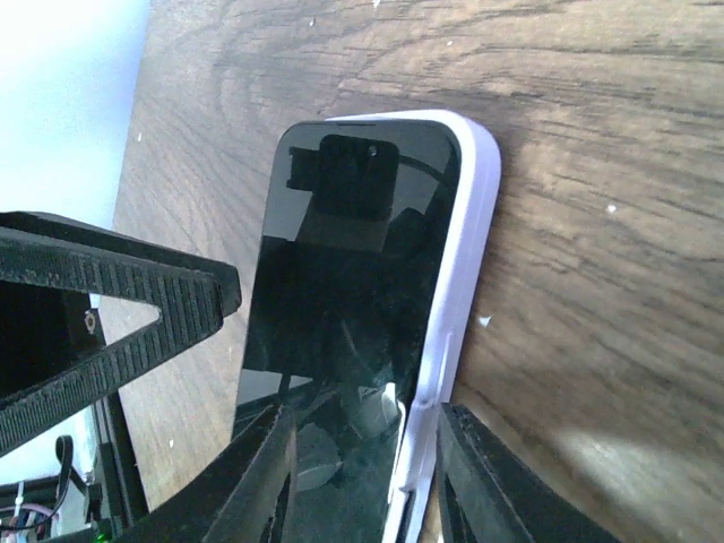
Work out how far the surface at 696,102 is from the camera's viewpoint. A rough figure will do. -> Approx. 7 centimeters
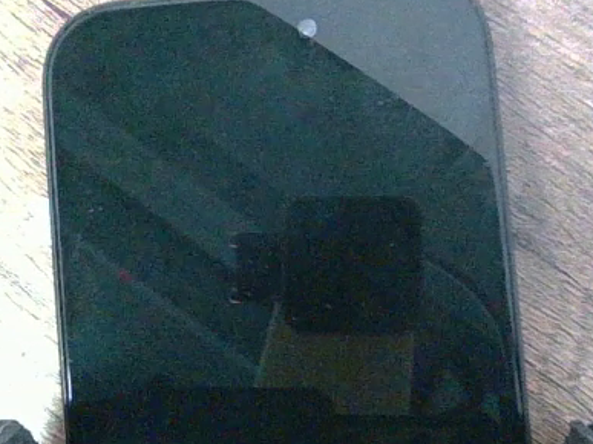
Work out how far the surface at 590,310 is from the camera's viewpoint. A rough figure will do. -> Approx. 10 centimeters
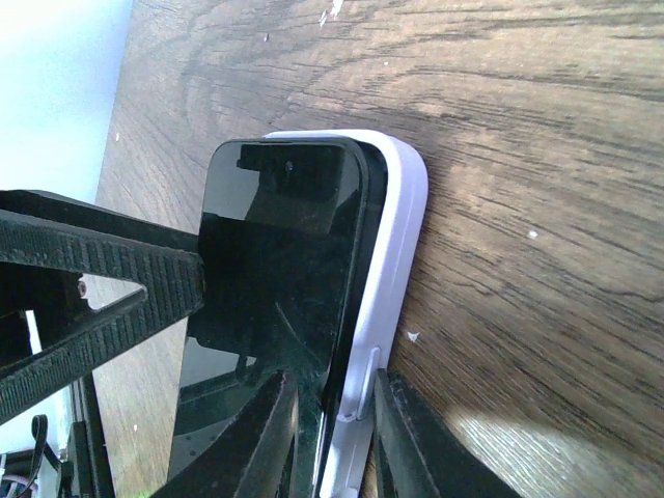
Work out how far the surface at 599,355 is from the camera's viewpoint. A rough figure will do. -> Approx. 7 centimeters
